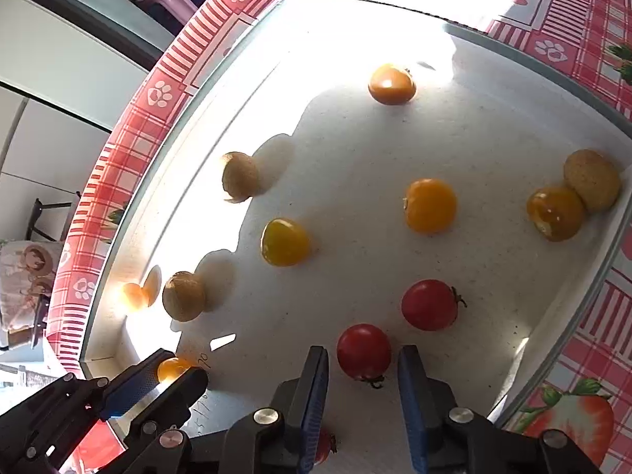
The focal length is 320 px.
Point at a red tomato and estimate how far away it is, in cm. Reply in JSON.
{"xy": [364, 353], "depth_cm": 11.9}
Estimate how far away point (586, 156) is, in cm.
9.8
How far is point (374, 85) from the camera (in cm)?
13.0
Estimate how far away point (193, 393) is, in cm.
14.3
